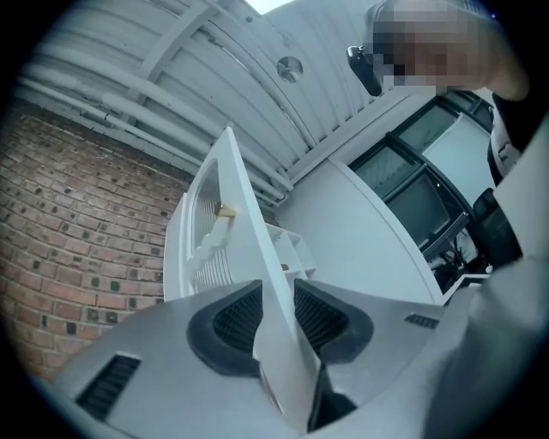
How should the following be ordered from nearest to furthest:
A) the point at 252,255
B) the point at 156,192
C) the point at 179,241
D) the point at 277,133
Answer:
the point at 252,255, the point at 179,241, the point at 156,192, the point at 277,133

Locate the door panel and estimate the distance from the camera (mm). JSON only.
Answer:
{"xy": [250, 249], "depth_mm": 124}

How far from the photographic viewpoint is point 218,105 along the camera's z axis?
873mm

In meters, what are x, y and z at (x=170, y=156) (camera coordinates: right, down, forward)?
(-0.836, -0.492, 0.793)

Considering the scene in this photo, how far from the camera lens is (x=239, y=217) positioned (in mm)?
138

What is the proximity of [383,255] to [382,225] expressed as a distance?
283 mm

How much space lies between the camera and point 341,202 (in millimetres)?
1335

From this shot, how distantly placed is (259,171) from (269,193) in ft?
0.905

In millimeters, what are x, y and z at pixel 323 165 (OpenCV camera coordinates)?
(617, -699, 1583)

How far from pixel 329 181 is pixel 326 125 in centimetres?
73.7

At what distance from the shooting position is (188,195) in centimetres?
40.5

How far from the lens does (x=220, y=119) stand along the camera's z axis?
983 millimetres

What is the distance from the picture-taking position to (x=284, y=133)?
4.383 ft

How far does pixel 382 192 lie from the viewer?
1.436m

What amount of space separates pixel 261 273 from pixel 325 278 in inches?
52.64

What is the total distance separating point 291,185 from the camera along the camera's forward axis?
149.5 centimetres

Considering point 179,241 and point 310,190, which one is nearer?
point 179,241

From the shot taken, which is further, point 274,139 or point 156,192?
point 274,139
